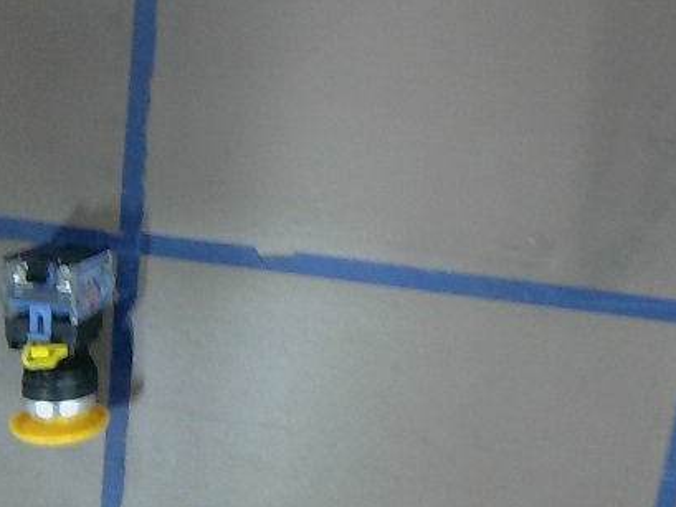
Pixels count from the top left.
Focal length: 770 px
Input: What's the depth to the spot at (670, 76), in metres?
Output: Around 0.291 m
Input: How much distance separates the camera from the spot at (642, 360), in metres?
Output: Around 0.313 m
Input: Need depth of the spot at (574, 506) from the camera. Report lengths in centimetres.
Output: Around 32.8 cm
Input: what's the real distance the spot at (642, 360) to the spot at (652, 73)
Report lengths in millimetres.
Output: Around 117 mm
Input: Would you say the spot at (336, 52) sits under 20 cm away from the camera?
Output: Nope
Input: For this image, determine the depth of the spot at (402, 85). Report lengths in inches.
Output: Around 12.0 in
